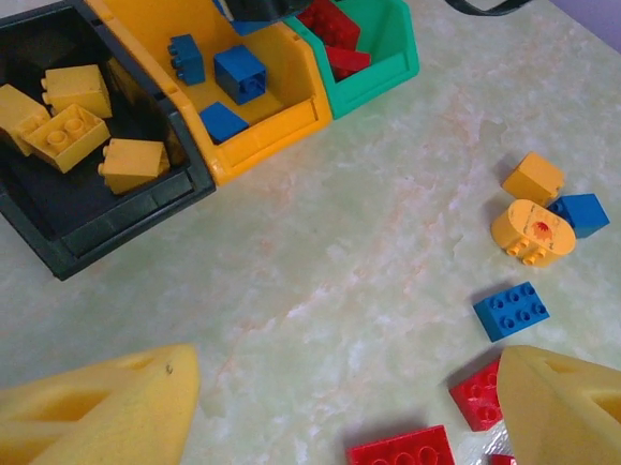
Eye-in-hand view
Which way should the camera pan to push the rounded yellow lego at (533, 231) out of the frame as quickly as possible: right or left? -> left
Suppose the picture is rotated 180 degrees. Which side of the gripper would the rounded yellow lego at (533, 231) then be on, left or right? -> left
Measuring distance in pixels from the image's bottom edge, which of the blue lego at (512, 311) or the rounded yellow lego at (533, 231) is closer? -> the blue lego
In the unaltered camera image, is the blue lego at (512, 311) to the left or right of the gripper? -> right
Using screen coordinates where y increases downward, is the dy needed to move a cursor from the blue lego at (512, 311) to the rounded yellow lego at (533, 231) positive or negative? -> negative
